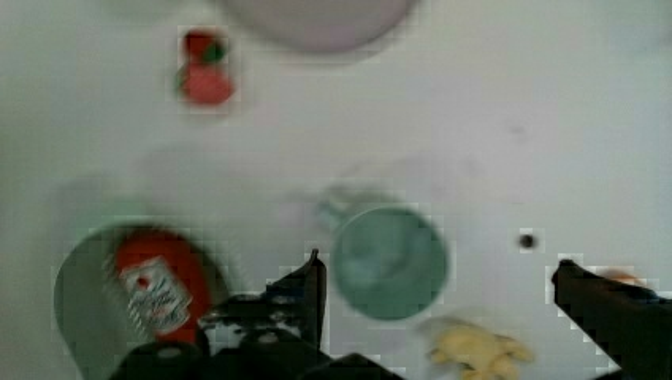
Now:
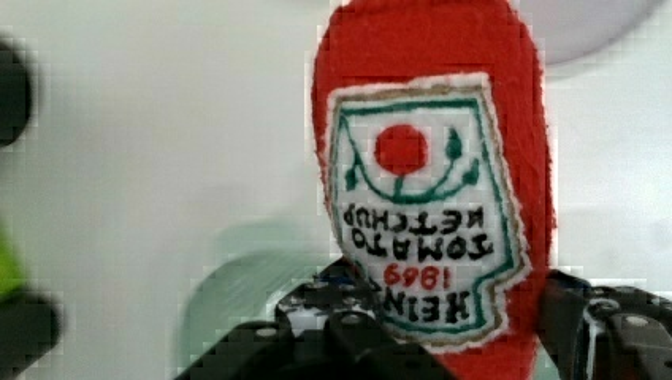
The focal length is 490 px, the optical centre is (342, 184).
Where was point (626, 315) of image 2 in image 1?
on the gripper
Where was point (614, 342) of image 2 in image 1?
on the gripper
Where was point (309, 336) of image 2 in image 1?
on the gripper
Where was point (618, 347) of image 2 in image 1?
on the gripper
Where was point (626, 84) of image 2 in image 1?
out of view
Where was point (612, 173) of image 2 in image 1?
out of view
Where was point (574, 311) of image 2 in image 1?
on the gripper
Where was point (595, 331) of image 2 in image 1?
on the gripper
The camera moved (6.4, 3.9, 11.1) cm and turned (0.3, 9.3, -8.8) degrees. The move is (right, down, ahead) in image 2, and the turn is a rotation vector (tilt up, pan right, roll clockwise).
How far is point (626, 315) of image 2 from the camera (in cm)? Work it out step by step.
Match in image 1: it moves with the camera, so can't triangulate
Depth by eye ≈ 11.6 cm
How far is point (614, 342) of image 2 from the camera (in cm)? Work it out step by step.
Match in image 1: it moves with the camera, so can't triangulate
Depth by eye ≈ 11.0 cm
